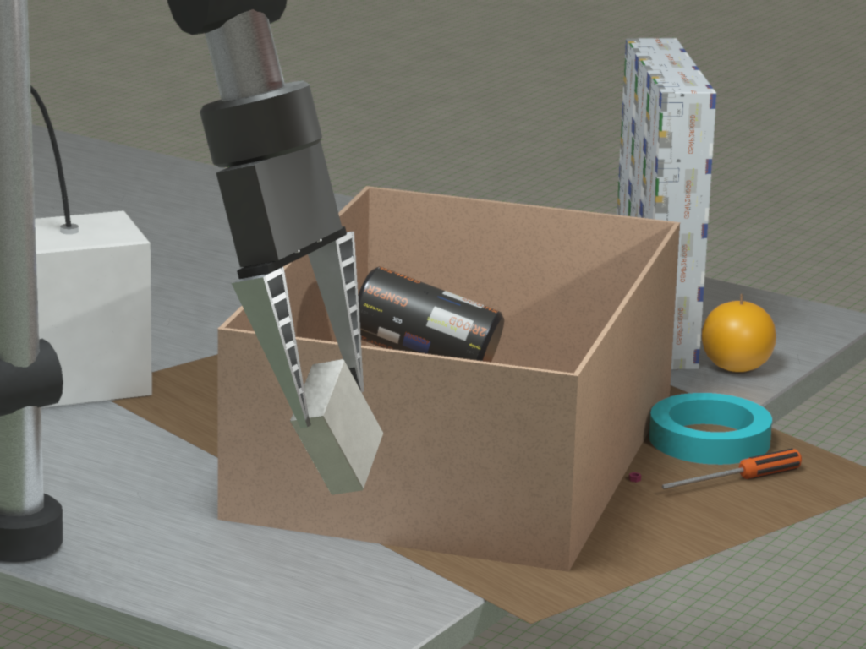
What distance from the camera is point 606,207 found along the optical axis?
5.410 metres

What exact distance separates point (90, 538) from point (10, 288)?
0.238 meters

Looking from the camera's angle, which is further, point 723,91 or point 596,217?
point 723,91

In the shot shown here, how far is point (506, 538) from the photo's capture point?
88.79 inches

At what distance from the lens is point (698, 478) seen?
2.403 metres

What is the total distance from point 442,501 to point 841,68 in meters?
4.312

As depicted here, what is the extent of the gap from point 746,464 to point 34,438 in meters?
0.622

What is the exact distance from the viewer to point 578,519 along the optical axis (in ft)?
7.427

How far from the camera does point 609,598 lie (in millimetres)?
3819

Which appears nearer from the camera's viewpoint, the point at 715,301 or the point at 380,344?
the point at 380,344

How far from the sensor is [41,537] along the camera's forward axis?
223.8 cm

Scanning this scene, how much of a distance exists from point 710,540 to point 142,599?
476 millimetres

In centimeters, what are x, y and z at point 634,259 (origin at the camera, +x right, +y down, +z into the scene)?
(18.5, -5.9, 257.0)

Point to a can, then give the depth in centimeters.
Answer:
[425, 319], 240.2 centimeters

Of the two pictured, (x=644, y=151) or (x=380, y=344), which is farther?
(x=644, y=151)

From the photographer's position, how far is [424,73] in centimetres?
627.4

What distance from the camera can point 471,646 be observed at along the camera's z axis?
3.677m

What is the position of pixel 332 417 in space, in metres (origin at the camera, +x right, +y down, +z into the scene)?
(-0.064, 0.060, 1.797)
